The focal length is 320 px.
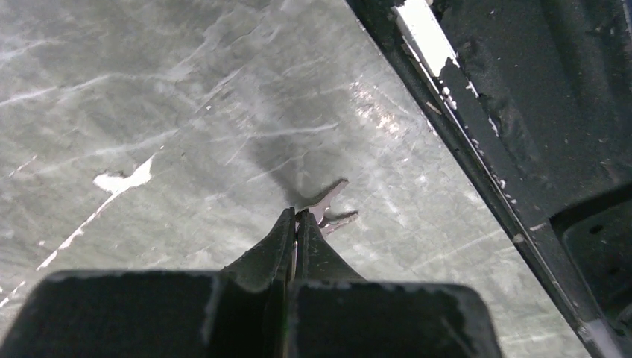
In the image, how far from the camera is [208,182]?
14.9cm

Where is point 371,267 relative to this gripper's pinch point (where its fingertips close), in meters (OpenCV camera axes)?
(0.038, 0.032, 0.036)

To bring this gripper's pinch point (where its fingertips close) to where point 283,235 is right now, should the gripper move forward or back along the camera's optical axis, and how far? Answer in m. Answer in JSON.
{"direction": "back", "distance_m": 0.041}

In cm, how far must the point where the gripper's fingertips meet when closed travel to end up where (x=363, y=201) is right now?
3.1

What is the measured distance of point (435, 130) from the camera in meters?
0.14

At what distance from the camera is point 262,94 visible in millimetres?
125

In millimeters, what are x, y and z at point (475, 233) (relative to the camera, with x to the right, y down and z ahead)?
(85, 28, 170)

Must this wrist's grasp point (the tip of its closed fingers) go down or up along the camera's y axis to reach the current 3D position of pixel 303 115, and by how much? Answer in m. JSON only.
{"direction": "up", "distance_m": 0.044}

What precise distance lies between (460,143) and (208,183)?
0.11m

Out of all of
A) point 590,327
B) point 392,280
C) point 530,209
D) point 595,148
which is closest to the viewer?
point 595,148

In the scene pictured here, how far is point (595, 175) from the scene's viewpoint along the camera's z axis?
0.480 ft

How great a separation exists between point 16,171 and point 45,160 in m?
0.02

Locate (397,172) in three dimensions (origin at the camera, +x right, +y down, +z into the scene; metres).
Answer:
(0.038, -0.004, 0.147)

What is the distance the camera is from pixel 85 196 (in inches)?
6.03

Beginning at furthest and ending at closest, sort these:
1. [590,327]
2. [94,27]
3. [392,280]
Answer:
1. [590,327]
2. [392,280]
3. [94,27]

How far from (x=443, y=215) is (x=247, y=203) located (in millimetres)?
98

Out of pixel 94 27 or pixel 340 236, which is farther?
pixel 340 236

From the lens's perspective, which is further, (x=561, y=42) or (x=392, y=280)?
(x=392, y=280)

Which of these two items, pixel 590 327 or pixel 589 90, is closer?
pixel 589 90

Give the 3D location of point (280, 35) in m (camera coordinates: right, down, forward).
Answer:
(-0.012, -0.051, 0.112)

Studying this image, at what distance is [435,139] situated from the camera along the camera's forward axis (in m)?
0.14

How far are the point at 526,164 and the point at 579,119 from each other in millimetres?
26

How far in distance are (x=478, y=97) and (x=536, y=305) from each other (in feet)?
0.54

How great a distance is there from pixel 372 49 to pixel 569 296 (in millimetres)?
204

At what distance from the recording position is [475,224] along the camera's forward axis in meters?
0.17

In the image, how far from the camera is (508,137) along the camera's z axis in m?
0.14

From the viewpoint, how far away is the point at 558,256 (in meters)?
0.18
